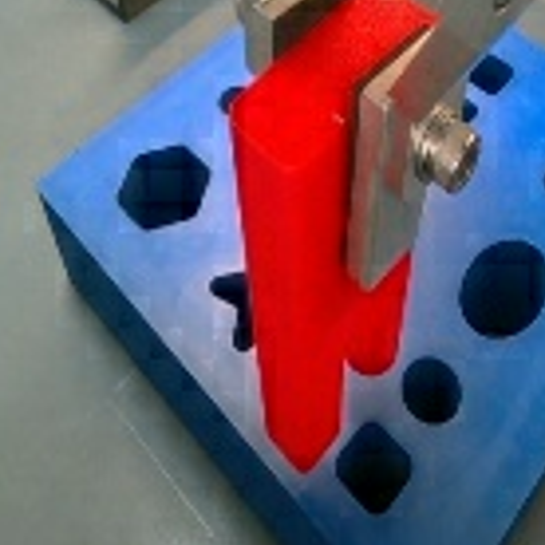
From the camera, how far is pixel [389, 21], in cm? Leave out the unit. 13.4
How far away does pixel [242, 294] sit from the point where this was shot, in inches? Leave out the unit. 10.8
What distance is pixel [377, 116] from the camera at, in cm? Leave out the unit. 11.3
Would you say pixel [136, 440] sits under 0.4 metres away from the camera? yes
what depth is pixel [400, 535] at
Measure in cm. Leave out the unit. 20.2
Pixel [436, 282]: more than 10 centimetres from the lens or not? yes
